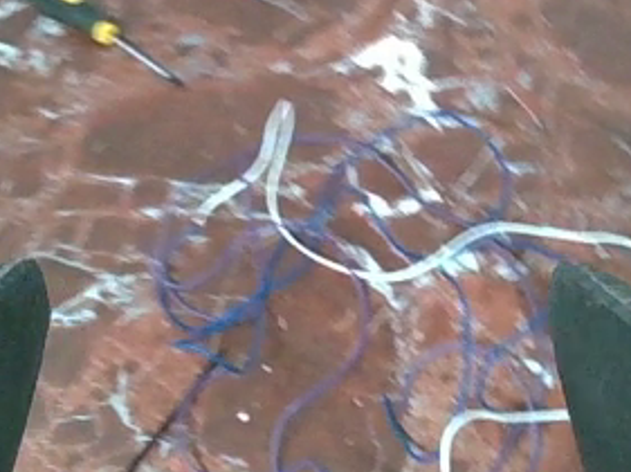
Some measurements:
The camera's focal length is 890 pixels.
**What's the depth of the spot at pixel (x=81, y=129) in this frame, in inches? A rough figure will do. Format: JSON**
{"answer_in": 21}

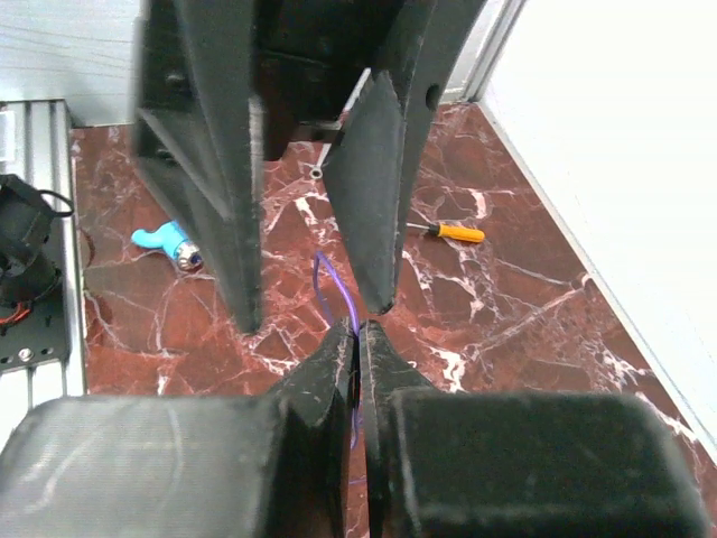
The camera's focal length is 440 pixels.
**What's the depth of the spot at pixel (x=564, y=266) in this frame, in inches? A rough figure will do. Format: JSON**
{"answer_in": 27}

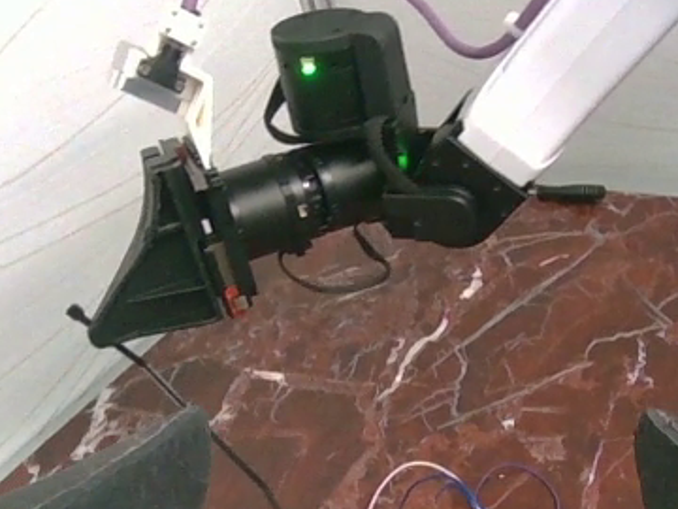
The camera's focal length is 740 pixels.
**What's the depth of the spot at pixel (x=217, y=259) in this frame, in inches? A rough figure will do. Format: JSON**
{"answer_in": 17}

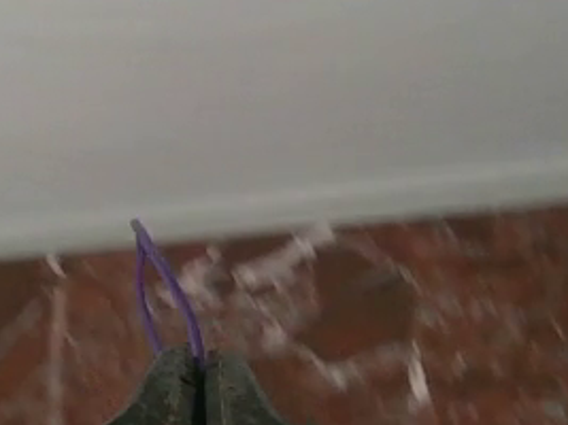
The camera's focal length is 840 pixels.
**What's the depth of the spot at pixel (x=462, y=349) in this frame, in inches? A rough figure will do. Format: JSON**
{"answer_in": 23}

